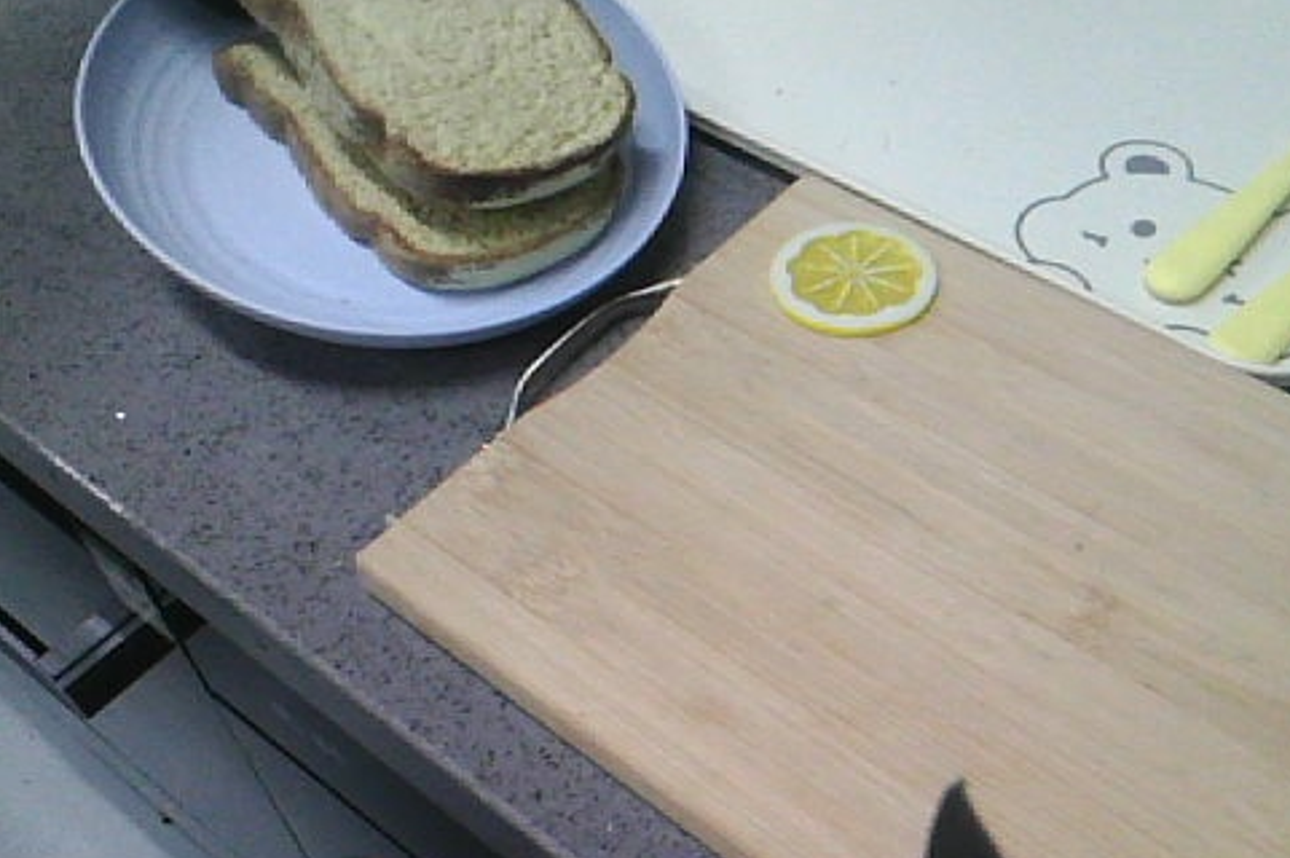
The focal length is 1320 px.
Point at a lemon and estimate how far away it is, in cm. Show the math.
Position in the image: (851, 280)
Opposite edges: (771, 278), (937, 278)
Size in the image = 937 − 771 = 166 px
Physical size ≈ 5.8 cm
Distance = focal length × physical size ÷ size in the image = 1320 × 5.8 ÷ 166 = 46.1 cm
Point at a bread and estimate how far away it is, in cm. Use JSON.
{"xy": [435, 242], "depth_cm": 47.7}
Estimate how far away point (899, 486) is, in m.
0.41
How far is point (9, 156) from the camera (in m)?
0.56
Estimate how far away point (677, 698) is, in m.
0.37
